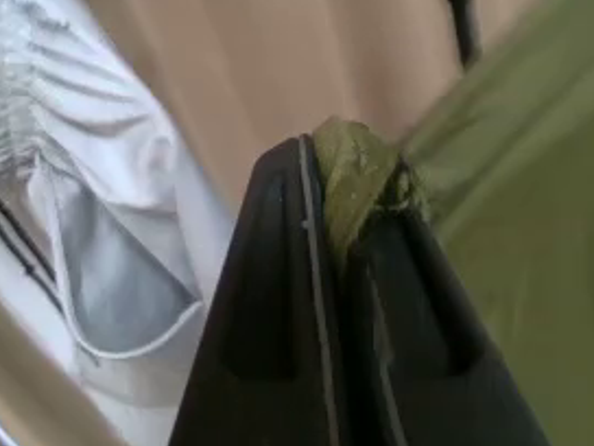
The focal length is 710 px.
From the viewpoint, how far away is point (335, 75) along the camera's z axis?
2.805 feet

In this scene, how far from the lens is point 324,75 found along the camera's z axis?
84.6 cm

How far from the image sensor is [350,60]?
0.860m

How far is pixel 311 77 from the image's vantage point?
0.836 metres

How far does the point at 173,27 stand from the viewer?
0.704 m

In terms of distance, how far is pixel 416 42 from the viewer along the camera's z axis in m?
0.912

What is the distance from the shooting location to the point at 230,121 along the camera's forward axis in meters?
0.794

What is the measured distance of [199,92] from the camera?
0.755 metres
